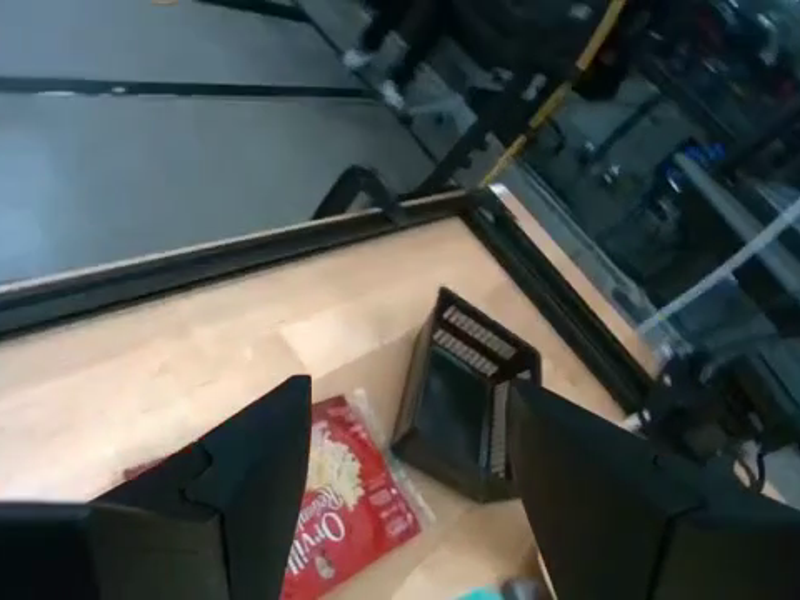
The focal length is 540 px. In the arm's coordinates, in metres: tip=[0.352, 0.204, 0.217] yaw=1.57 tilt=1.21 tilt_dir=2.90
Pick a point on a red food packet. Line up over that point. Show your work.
Red food packet: pixel (357, 522)
Going straight down, the gripper lands: below the image
Gap right in the image ~ 0.120 m
Gap up in the image ~ 0.078 m
Image right, in the arm's axes = (cos(yaw), sin(yaw)) = (cos(1.57), sin(1.57)) = (0.001, 1.000)
Image up, in the arm's axes = (-sin(yaw), cos(yaw)) = (-1.000, 0.001)
Move = gap right * image right + gap up * image up = 0.120 * (0.001, 1.000) + 0.078 * (-1.000, 0.001) = (-0.078, 0.120) m
Goal = tip + move = (0.352, 0.204) + (-0.078, 0.120) = (0.274, 0.324) m
Distance to move = sqrt((-0.078)**2 + 0.120**2) = 0.143 m
Lined up before the move (within 0.02 m)? 0.143 >= 0.02, so no
